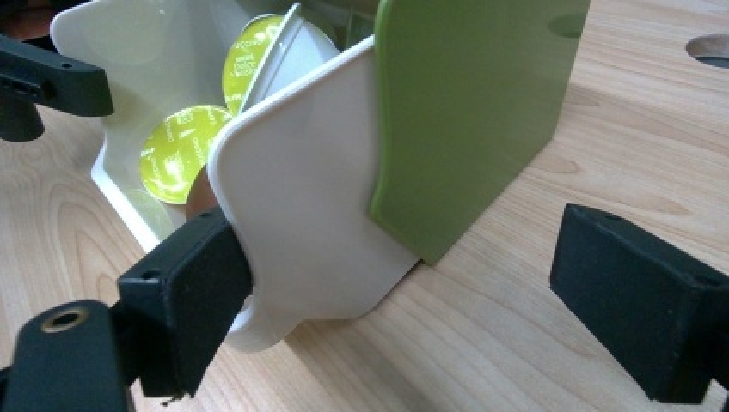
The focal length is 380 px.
The 3D distance between the point at (57, 38) and the drawer wall located at (301, 206) comes to 14 cm.
Of the pair the drawer wall located at (301, 206) and the point at (542, 236), the one farther out is the point at (542, 236).
The vector from the point at (411, 115) to the point at (566, 328) has a length of 11 cm.
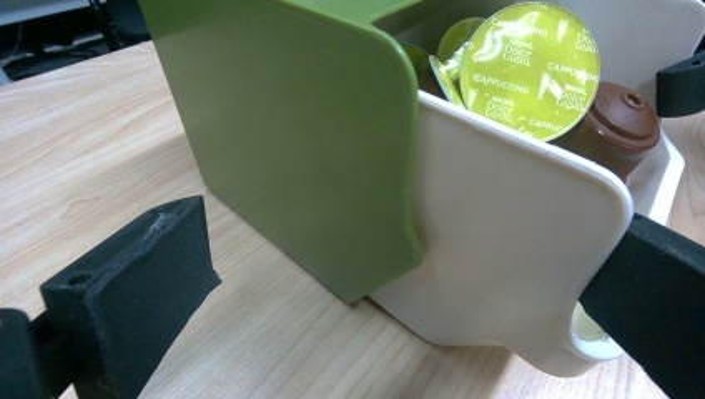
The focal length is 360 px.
The 3D distance between the green box located at (283, 142) and the capsule located at (532, 70) comes to 10 cm.
Of the pair the green box located at (283, 142) and the point at (466, 192), the one farther out is the green box located at (283, 142).
The vector from the point at (301, 100) to the point at (132, 112) has a length of 23 cm.
